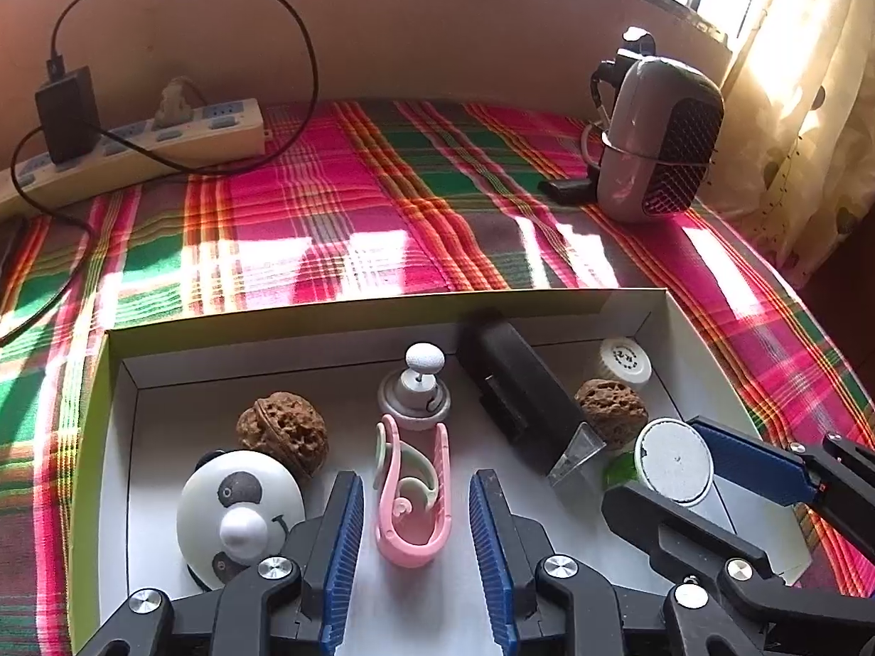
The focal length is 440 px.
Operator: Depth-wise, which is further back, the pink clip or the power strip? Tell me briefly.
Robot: The power strip, by depth.
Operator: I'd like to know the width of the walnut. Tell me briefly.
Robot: Just about 1.1 inches.
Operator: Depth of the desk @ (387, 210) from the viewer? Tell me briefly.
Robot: Approximately 9.8 inches.
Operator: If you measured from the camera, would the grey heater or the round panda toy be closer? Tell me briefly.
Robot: Going with the round panda toy.
